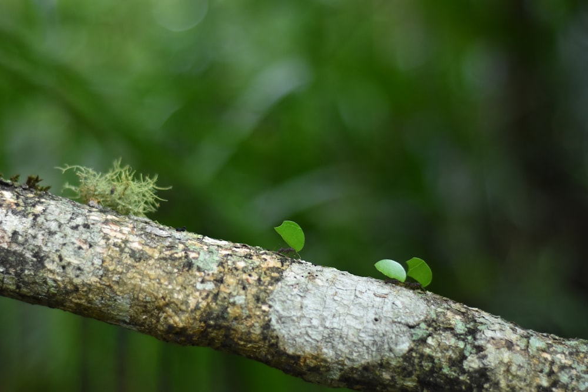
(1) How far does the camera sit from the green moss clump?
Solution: 14.0 inches.
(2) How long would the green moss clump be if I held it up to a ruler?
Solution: Best guess, 2.0 inches.
